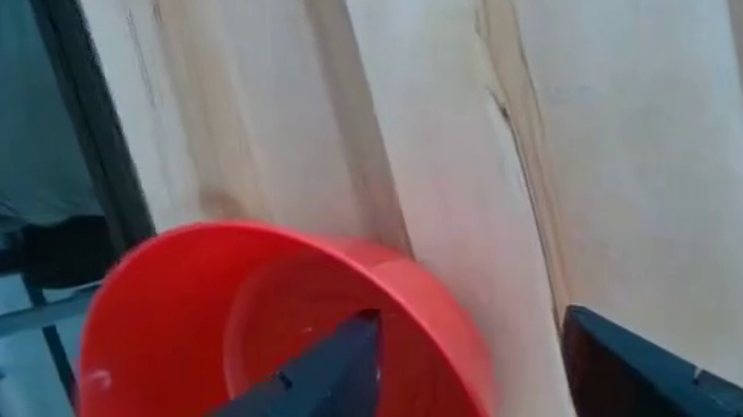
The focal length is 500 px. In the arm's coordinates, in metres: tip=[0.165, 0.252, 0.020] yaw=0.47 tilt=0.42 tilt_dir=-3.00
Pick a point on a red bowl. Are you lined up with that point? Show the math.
Red bowl: at (224, 297)
Where the gripper would land: (512, 289)
Offset right in the image ≈ -0.080 m
Offset up in the image ≈ -0.005 m
Image right, in the arm's axes = (cos(yaw), sin(yaw)) = (cos(0.47), sin(0.47)) = (0.892, 0.453)
Image up, in the arm's axes = (-sin(yaw), cos(yaw)) = (-0.453, 0.892)
Move = offset right × image right + offset up × image up = -0.080 × (0.892, 0.453) + (-0.005) × (-0.453, 0.892) = (-0.069, -0.041) m
Target = tip + move = (0.165, 0.252) + (-0.069, -0.041) = (0.096, 0.211) m
Length of the move = √((-0.069)² + (-0.041)²) = 0.080 m
Lined up (within 0.02 m)? 0.080 ≥ 0.02, so no
